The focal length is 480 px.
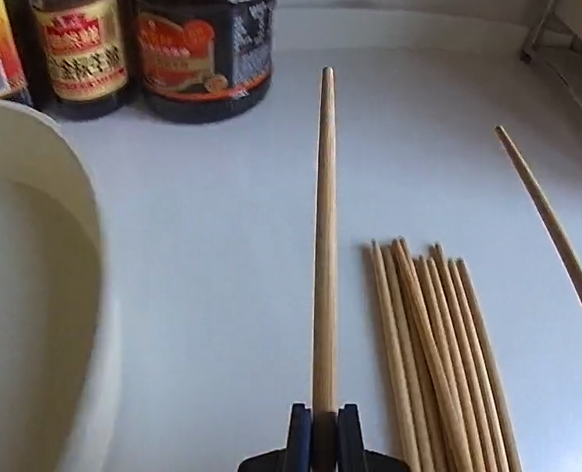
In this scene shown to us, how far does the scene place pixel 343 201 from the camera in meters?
0.30

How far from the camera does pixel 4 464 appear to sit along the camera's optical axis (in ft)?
0.56

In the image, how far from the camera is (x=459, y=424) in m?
0.21

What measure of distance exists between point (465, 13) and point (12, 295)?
446 mm

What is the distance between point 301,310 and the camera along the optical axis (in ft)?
0.84

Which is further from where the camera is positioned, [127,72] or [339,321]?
[127,72]

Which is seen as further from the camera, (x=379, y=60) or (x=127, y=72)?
(x=379, y=60)

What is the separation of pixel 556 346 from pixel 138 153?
0.984 ft

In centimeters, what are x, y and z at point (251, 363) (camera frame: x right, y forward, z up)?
(-2.0, 23.5, -6.4)

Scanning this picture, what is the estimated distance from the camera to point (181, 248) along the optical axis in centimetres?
27.4

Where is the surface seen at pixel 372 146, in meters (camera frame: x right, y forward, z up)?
(0.057, 0.338, 0.065)

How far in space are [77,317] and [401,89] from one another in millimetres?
306

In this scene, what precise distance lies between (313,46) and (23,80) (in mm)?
247

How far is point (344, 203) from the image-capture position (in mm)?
303

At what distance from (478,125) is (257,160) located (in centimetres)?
18.7

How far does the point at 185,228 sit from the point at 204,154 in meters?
0.06

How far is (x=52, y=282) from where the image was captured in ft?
0.74

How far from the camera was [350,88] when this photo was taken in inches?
14.92

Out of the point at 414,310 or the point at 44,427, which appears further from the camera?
the point at 414,310

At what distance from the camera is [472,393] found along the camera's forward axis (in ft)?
0.75

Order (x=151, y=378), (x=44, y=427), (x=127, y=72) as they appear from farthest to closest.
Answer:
(x=127, y=72) > (x=151, y=378) > (x=44, y=427)

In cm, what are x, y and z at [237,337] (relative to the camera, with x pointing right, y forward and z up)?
(-2.8, 24.3, -5.2)

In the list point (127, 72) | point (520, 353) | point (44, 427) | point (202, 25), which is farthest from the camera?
point (127, 72)
